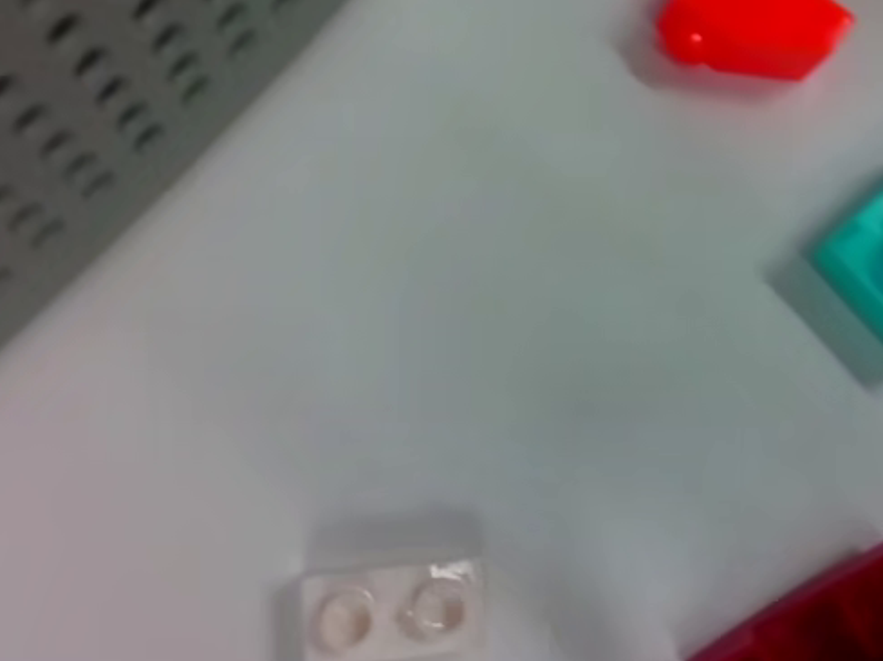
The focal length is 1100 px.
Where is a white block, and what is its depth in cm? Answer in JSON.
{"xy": [405, 611], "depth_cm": 19.1}
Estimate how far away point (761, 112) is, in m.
0.224
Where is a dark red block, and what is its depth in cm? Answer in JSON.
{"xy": [842, 622], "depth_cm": 20.3}
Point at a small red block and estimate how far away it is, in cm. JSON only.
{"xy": [743, 15], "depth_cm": 21.1}
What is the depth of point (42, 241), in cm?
16.5
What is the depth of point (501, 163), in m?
0.215
